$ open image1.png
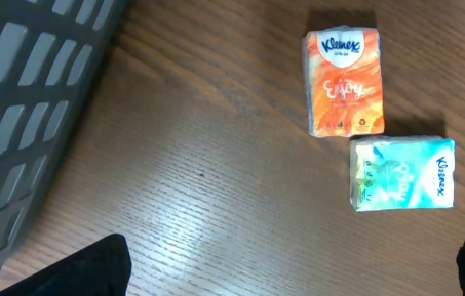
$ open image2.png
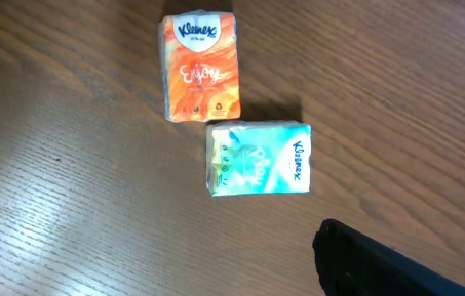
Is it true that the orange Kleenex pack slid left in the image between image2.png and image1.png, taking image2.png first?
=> no
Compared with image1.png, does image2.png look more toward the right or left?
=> right
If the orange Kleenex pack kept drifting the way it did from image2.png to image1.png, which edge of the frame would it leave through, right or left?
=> right
